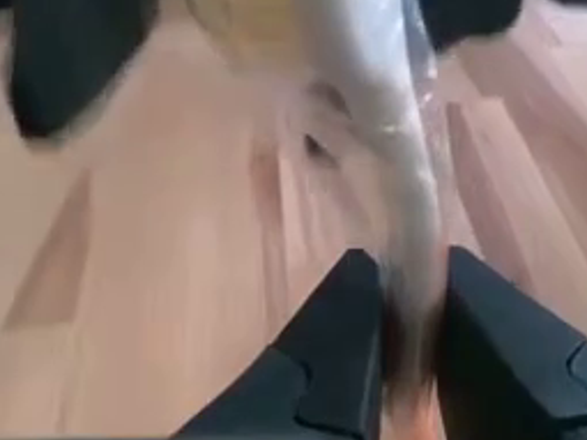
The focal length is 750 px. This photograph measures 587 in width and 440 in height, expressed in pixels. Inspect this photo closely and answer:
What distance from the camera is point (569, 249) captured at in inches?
12.86

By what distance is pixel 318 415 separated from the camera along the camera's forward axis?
62 millimetres

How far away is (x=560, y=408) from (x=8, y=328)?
0.310 meters

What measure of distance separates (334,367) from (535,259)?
274 mm

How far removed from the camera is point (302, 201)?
374mm

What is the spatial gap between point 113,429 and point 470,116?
0.808 ft

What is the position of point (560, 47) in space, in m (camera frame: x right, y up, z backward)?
(0.170, 0.110, -0.455)

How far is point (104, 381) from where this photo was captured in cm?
30.7

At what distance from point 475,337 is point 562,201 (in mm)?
294

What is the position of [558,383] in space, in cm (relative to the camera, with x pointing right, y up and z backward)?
(2.3, -1.4, -6.6)

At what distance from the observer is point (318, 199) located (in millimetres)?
375

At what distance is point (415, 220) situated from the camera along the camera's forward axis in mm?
88

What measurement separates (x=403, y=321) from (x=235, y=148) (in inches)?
12.95

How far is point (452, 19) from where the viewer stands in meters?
0.144

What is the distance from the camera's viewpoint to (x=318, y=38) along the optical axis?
0.270ft

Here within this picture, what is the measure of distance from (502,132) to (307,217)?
0.120 meters

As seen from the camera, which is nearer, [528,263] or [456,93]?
[528,263]

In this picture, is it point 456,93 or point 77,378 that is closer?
point 77,378

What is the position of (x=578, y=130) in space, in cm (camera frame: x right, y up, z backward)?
(15.4, 4.8, -39.0)

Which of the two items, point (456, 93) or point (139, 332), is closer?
point (139, 332)

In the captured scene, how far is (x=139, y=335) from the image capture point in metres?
0.323
